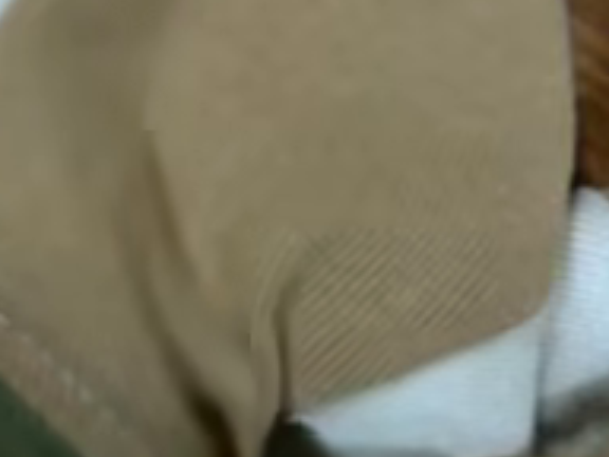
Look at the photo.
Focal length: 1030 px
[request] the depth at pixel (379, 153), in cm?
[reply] Close to 10.5 cm.
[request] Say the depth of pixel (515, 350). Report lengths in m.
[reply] Roughly 0.111 m.
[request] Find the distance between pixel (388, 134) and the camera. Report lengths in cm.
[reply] 10.6 cm.
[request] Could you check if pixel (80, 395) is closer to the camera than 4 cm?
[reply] nope
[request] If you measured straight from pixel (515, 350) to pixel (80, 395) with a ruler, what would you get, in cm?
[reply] About 4.5 cm.
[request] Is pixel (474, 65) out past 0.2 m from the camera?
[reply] nope
